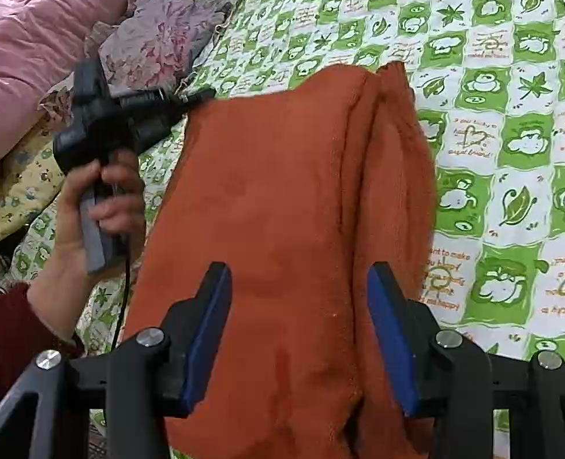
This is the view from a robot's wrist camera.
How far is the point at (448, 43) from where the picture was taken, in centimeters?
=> 23.2 centimeters.
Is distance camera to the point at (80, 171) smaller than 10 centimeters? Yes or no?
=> No.
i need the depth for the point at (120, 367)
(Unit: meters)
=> 0.070 meters.
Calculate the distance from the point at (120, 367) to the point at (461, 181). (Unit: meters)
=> 0.193 meters.
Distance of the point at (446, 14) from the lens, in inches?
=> 9.5 inches.
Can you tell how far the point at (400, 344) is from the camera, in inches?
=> 3.3 inches.
